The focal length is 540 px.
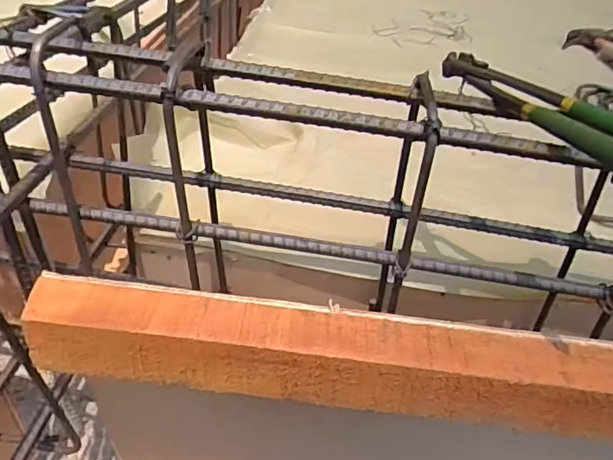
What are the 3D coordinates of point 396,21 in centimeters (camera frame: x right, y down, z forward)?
(17.1, -39.7, 102.0)

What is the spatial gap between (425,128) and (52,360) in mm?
302

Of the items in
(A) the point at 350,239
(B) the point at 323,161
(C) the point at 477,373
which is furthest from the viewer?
(B) the point at 323,161

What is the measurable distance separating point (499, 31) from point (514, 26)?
47 millimetres

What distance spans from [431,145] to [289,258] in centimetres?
23.5

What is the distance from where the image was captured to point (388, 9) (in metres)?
1.06

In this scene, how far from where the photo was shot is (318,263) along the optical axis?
517mm

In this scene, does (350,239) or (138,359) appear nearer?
(138,359)

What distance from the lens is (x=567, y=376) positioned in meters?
0.35

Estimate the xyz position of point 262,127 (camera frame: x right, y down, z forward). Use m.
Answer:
(-0.054, -0.125, 0.656)

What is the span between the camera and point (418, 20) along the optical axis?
1023 millimetres

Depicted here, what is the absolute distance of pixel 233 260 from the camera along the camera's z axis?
0.53 metres

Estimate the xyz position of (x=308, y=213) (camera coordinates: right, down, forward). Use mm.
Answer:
(2, -17, 556)

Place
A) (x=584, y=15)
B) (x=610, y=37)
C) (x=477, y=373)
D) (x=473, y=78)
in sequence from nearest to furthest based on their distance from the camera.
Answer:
(x=477, y=373)
(x=473, y=78)
(x=610, y=37)
(x=584, y=15)

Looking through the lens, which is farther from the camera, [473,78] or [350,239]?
[350,239]

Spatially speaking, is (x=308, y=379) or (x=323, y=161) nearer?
(x=308, y=379)

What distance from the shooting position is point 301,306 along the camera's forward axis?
38.6 centimetres

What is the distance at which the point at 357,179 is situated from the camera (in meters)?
0.58

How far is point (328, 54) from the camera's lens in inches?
33.89

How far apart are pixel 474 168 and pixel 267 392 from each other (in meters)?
0.41

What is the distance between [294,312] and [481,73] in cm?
22.0

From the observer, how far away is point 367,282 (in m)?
0.51

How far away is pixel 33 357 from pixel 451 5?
3.368 feet
